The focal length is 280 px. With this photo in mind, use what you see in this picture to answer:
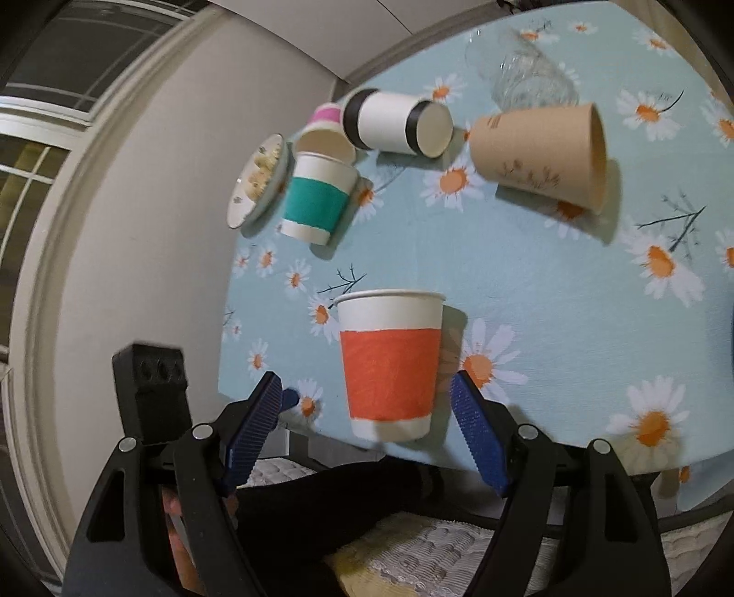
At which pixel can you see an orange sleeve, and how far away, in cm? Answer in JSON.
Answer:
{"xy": [390, 362], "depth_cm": 16.1}

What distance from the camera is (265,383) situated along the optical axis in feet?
0.34

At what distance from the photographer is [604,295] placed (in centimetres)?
12.6

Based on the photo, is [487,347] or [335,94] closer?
[487,347]

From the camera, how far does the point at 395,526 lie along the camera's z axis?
0.39 m

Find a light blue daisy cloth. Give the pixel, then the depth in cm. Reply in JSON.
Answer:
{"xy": [527, 285], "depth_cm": 16.4}

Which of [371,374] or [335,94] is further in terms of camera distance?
[335,94]

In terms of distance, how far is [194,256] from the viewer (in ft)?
2.31

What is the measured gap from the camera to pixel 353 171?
27.7 cm

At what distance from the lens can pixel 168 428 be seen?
0.574 feet

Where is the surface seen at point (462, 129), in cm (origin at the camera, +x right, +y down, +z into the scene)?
(9.5, -16.8, 22.0)

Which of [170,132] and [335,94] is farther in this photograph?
[335,94]

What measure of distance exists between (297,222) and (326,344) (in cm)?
12.9

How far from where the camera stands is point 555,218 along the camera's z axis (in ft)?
0.51

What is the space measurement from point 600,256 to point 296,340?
31.0 cm

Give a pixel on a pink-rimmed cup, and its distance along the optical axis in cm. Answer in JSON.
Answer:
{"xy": [325, 133], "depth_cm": 27.9}

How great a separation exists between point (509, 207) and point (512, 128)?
6.5cm

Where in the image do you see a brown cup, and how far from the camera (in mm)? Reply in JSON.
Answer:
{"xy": [542, 153], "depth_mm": 116}

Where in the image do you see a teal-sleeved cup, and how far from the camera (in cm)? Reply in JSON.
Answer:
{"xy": [317, 202], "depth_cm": 27.4}

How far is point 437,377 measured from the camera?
0.646 feet

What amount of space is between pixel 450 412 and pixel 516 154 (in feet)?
0.58

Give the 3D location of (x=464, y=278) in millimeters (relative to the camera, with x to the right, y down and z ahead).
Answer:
(74, -20, 198)

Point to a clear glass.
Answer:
[523,69]
